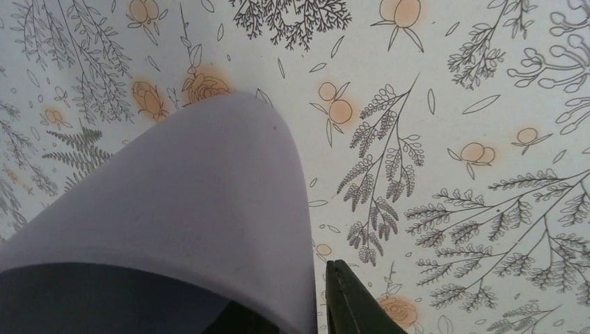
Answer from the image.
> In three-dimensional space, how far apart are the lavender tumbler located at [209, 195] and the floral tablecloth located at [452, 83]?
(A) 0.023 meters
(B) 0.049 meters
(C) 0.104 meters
(C)
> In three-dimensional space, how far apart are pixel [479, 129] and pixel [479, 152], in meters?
0.011 meters.
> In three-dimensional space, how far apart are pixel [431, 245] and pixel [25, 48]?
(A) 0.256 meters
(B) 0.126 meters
(A)
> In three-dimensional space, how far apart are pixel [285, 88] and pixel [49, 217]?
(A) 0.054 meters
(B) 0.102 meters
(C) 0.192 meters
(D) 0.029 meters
(B)
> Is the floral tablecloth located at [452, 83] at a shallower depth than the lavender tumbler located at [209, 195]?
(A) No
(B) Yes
(A)
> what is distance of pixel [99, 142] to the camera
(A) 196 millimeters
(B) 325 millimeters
(A)
